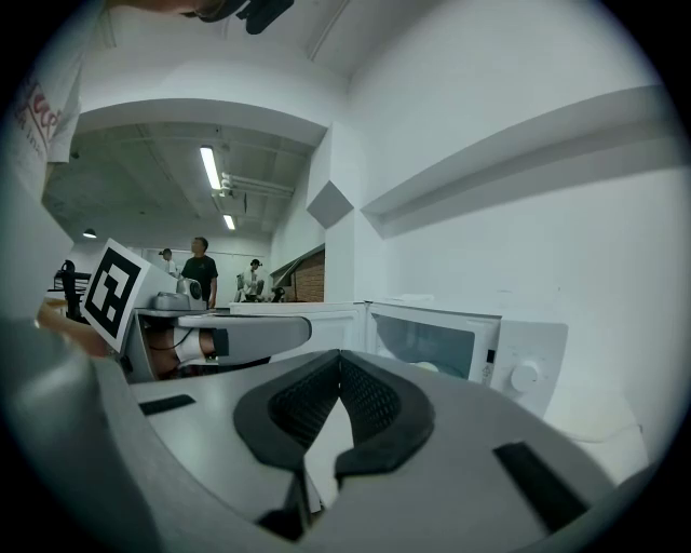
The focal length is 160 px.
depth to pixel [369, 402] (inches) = 3
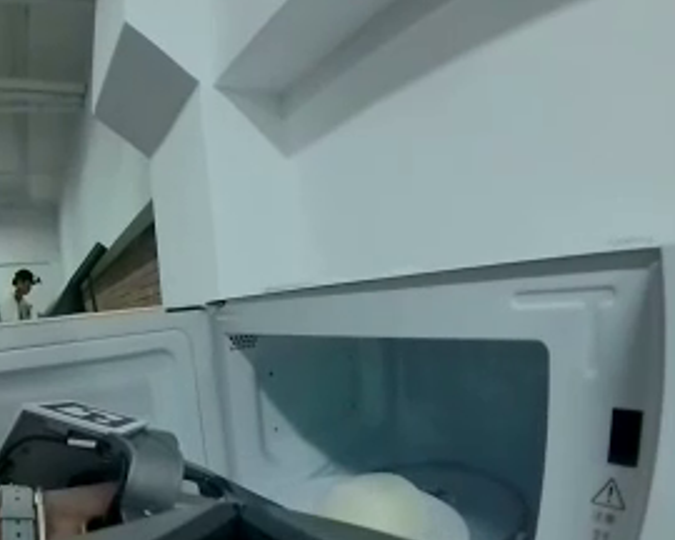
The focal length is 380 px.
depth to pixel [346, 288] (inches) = 9
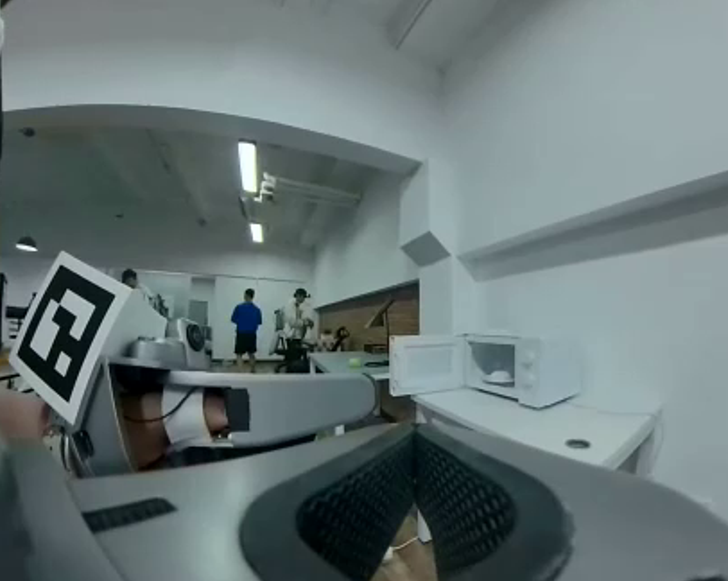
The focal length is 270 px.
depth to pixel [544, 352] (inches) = 30
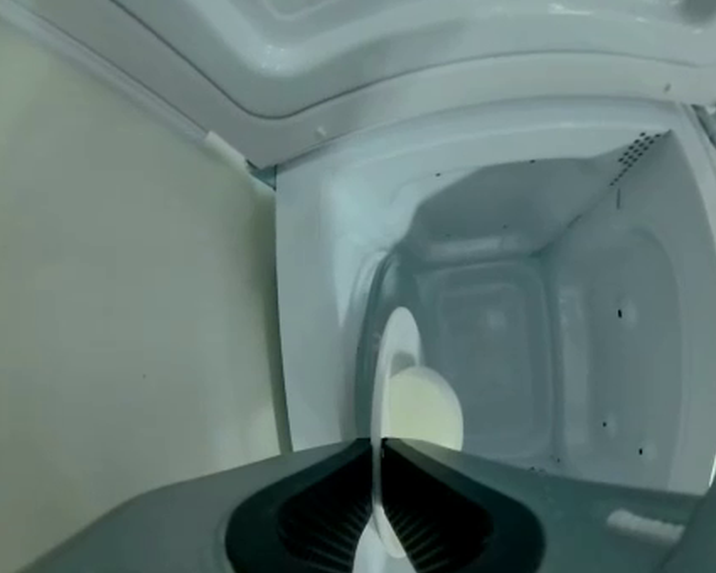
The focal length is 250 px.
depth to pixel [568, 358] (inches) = 9
